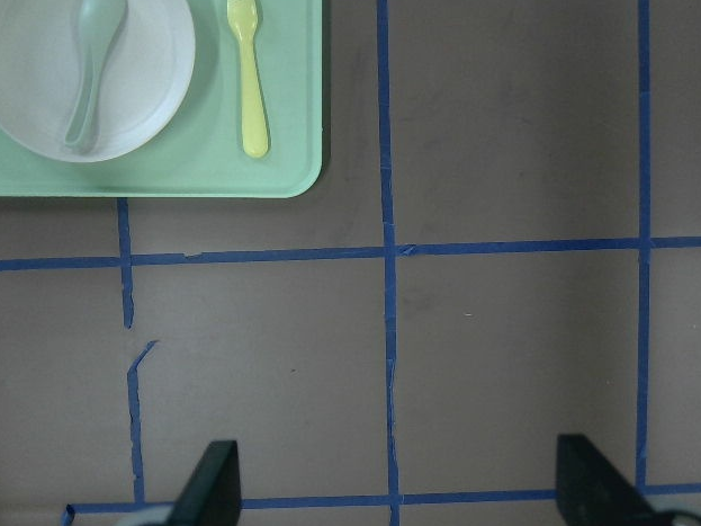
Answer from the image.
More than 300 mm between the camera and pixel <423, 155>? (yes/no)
yes
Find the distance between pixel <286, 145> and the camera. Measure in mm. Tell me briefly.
Approximately 477 mm.
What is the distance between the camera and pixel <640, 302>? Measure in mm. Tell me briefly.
Roughly 494 mm.
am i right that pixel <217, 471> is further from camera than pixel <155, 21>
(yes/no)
no
